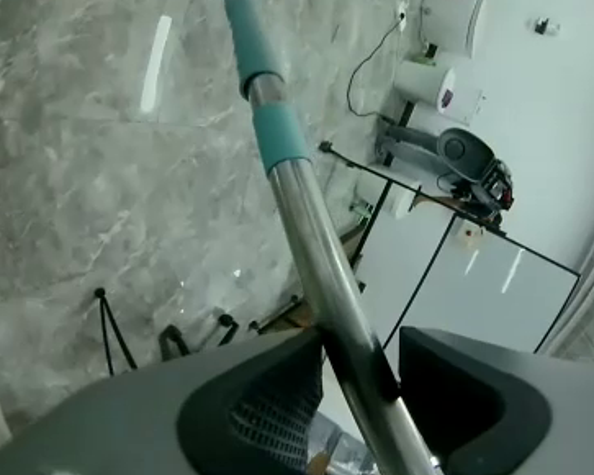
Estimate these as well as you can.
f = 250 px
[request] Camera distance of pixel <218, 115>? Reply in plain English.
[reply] In camera coordinates, pixel <218, 115> has a depth of 0.73 m.
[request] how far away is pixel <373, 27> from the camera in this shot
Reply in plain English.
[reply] The range from the camera to pixel <373, 27> is 1.04 m.
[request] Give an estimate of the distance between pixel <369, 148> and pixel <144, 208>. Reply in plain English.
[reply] The Euclidean distance from pixel <369, 148> to pixel <144, 208> measures 1.73 m.
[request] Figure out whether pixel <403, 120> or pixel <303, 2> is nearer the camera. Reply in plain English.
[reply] Depth-wise, of pixel <303, 2> and pixel <403, 120>, the nearer is pixel <303, 2>.
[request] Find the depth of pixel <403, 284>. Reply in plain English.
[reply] The camera is separated from pixel <403, 284> by 2.71 m.
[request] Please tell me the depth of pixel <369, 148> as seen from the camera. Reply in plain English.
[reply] The estimated depth of pixel <369, 148> from the camera is 1.92 m.
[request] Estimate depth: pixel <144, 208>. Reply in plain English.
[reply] In camera coordinates, pixel <144, 208> has a depth of 0.70 m.
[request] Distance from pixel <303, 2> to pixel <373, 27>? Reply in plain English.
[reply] The Euclidean distance from pixel <373, 27> to pixel <303, 2> measures 0.64 m.
